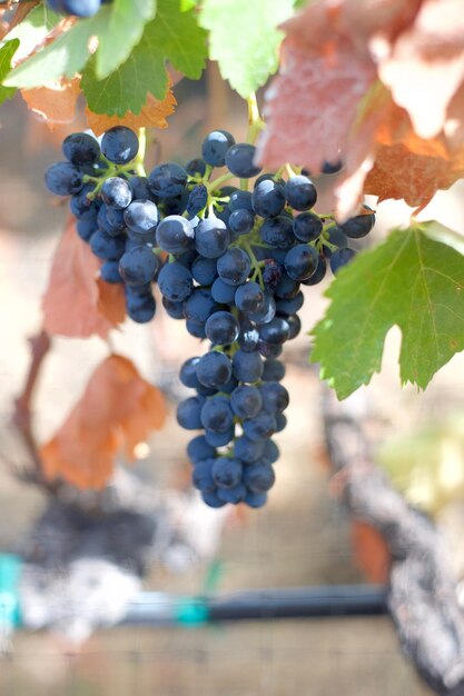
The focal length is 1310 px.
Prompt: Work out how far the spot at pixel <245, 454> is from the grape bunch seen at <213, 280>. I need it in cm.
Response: Close to 10 cm.

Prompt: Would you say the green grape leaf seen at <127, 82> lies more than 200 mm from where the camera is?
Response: yes

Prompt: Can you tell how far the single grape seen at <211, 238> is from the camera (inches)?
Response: Close to 20 in.

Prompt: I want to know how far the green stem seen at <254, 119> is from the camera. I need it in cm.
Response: Roughly 51 cm from the viewpoint.

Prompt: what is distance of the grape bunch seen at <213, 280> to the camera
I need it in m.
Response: It's 0.53 m away.

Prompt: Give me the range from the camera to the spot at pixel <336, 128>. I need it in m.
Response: 0.42 m or so.

